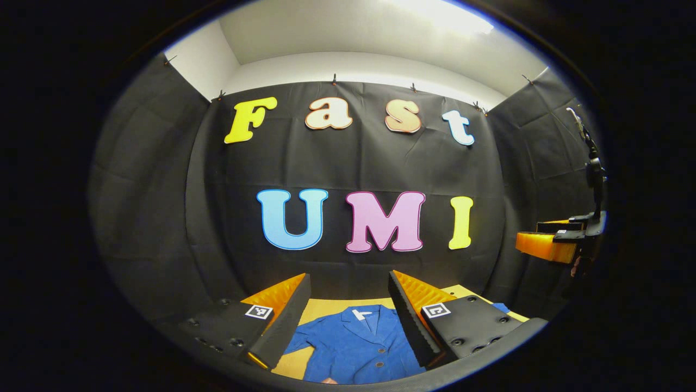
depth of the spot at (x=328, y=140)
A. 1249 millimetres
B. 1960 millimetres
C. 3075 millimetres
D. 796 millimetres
D.

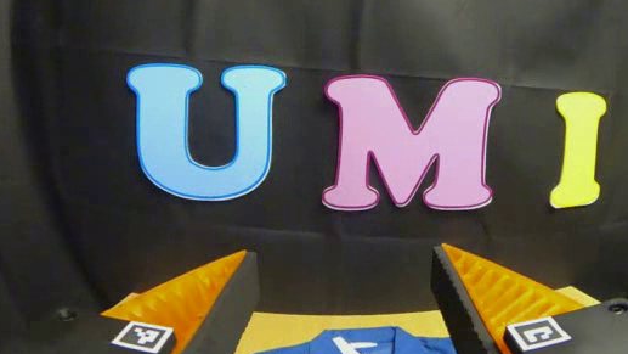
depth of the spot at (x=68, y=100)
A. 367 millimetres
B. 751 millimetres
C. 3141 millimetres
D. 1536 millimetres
B.

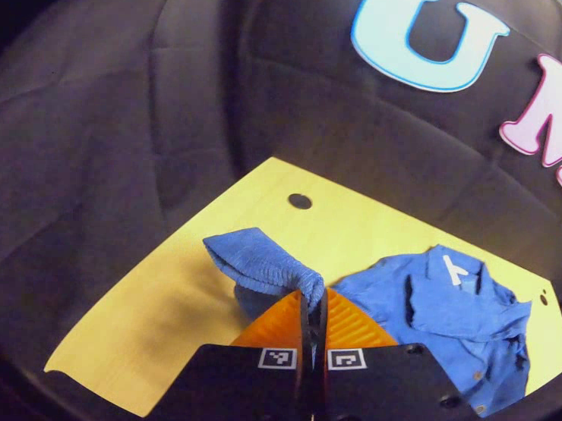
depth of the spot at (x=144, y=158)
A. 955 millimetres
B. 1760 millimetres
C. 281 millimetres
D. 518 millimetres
D.

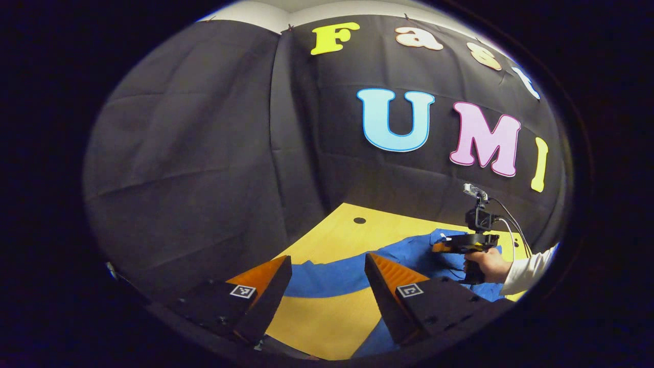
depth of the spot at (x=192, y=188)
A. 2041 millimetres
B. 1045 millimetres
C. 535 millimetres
C.

